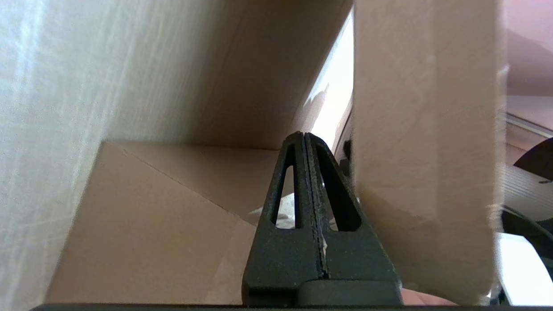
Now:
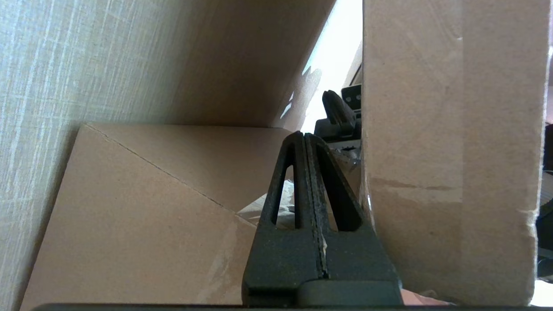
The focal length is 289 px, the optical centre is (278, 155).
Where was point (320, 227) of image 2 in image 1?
on the gripper
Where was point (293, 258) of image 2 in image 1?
on the gripper
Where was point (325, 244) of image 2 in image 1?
on the gripper
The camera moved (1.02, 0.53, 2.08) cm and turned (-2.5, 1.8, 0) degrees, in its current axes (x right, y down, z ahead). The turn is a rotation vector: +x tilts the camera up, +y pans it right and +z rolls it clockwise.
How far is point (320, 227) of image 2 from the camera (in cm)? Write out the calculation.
In image 1: it moves with the camera, so can't triangulate
Depth ≈ 8.1 cm
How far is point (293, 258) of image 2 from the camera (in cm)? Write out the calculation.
In image 1: it moves with the camera, so can't triangulate
Depth ≈ 7.2 cm
